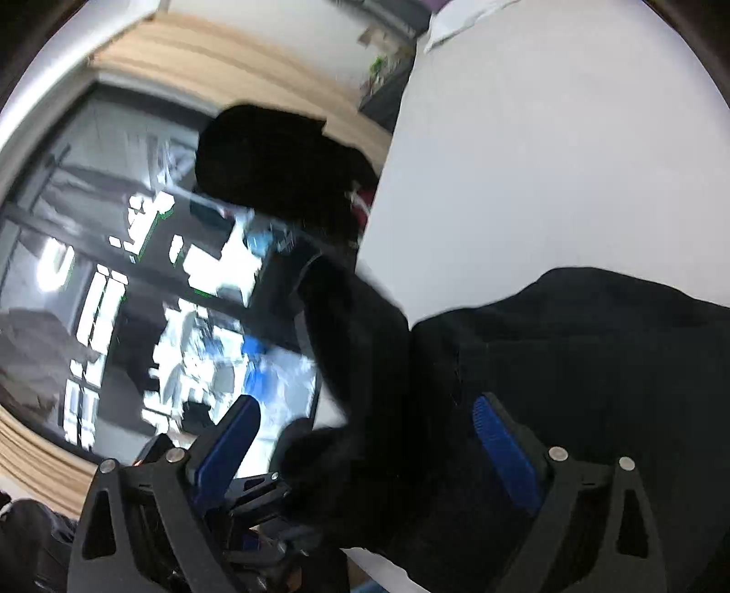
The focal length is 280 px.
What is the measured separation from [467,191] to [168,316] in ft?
8.715

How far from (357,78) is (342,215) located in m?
1.333

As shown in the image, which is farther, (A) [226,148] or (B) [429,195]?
(A) [226,148]

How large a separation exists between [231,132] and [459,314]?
142.4 cm

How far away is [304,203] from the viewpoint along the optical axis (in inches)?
52.24

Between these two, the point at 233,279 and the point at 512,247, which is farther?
the point at 233,279

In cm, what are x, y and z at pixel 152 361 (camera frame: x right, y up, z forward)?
(-191.0, -42.0, 201.4)

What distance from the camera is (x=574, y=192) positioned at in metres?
0.153

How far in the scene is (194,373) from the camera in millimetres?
2242

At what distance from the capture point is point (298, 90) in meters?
1.414

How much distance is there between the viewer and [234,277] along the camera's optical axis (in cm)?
248.0

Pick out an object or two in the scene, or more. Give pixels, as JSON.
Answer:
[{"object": "large window", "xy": [137, 296]}]

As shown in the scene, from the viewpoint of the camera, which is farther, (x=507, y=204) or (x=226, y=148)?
(x=226, y=148)

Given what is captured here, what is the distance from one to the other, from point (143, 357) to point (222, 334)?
835 mm

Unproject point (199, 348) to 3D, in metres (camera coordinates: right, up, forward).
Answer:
(-1.516, -0.311, 2.294)

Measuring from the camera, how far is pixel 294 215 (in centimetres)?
135.3

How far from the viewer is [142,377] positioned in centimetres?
193.7

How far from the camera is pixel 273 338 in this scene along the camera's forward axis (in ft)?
4.849
